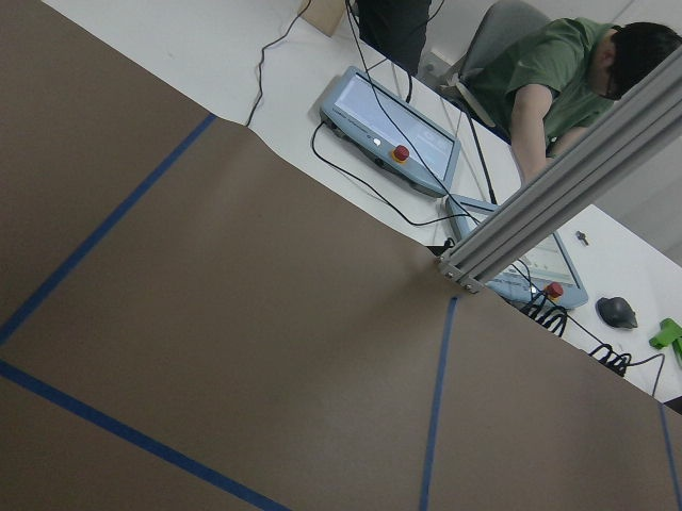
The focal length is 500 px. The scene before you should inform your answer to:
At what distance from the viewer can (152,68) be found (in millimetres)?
797

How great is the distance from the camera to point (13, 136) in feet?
1.607

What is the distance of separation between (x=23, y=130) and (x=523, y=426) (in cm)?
65.0

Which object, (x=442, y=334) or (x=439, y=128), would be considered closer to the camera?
(x=442, y=334)

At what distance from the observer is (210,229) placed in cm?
54.4

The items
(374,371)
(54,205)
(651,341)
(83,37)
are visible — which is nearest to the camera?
(54,205)

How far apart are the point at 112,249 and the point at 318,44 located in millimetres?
798

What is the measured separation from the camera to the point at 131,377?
41.9 centimetres

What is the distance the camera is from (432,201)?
97.3cm

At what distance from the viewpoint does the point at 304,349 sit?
20.36 inches

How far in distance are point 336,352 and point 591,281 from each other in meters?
0.799

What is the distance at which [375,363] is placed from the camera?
0.551 metres

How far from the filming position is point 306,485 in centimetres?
43.9

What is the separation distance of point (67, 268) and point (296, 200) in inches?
11.09

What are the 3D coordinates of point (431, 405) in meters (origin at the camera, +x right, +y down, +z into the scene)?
(0.100, 0.165, 0.557)

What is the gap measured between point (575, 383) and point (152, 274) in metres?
0.586

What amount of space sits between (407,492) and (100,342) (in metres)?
0.318

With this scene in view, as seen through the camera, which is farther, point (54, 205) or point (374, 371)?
point (374, 371)

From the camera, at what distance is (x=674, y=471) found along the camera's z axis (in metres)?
0.701

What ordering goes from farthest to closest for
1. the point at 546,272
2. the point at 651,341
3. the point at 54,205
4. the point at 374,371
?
the point at 651,341 → the point at 546,272 → the point at 374,371 → the point at 54,205

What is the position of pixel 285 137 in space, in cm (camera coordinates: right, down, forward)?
(-9.9, -21.0, 86.4)

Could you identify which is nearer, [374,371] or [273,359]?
[273,359]

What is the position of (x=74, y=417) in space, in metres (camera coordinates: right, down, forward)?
(-0.206, 0.123, 0.381)
